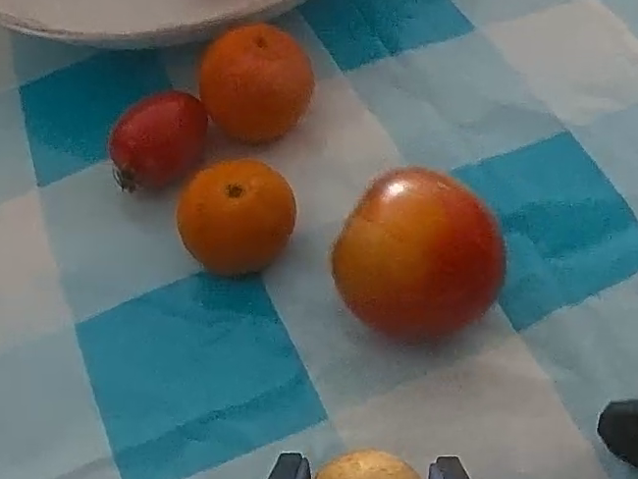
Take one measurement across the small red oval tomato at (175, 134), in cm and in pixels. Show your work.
Physical span ~ 3.3 cm
Opposite edges: (111, 161), (210, 120)
Span in the image = sqrt((210 - 111)**2 + (161 - 120)**2) = 107 px
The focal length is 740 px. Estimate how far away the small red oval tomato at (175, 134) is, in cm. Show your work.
Depth = focal length * physical span / span in the image = 740 * 3.3 / 107 = 22.8 cm
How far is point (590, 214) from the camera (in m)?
0.216
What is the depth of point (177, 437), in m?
0.182
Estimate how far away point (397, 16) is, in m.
0.262
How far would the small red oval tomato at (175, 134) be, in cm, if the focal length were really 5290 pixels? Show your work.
Depth = focal length * physical span / span in the image = 5290 * 3.3 / 107 = 163.1 cm
